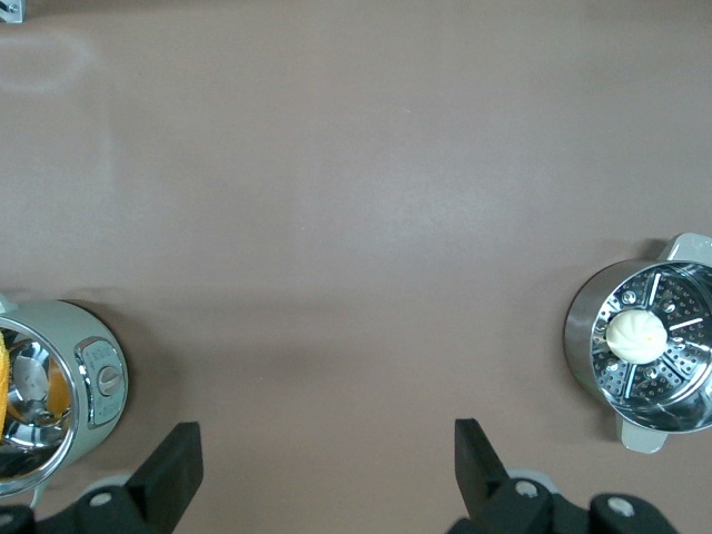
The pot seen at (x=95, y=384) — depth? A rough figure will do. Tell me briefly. 57 cm.
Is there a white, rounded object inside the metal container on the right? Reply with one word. Yes
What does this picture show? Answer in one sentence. A robot gripper's black fingers reach over a plain beige-grey surface, with a shiny metal container holding a white rounded object on the right and a pale green appliance with a knob and something yellow inside on the left.
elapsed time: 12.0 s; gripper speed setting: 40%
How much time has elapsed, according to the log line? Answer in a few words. 12.0 seconds
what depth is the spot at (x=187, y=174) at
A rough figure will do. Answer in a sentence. It's roughly 65 cm from the lens.
